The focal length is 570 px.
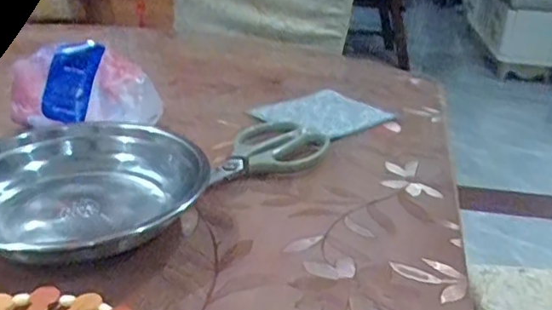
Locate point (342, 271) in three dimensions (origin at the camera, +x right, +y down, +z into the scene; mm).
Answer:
(51, 90, 445)

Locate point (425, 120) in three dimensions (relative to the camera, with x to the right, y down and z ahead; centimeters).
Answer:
(20.1, -4.6, 76.8)

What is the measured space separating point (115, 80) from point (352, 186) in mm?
290

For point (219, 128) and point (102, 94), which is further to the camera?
point (219, 128)

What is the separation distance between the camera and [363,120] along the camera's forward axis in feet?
2.422

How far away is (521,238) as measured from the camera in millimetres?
2269

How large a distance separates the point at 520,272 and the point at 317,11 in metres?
0.731

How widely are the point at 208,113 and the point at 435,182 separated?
0.322 m

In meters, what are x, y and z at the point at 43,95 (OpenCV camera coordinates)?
(-0.253, -0.064, 0.628)

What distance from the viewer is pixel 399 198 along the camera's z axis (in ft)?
1.855

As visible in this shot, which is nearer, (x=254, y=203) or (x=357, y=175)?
(x=254, y=203)

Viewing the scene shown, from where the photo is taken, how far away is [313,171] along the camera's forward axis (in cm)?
59.2

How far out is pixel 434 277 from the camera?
1.459ft

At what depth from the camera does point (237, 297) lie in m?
0.411

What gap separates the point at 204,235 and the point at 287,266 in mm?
76

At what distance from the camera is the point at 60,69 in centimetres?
62.7

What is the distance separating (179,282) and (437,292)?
0.634 ft

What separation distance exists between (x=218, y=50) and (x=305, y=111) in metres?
0.328

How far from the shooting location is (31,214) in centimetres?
49.8

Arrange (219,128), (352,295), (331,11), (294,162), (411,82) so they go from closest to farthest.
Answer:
(352,295) → (294,162) → (219,128) → (411,82) → (331,11)

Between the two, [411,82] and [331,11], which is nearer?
[411,82]

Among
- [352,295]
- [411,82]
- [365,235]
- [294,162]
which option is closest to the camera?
[352,295]

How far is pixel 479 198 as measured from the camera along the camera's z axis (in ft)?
8.871
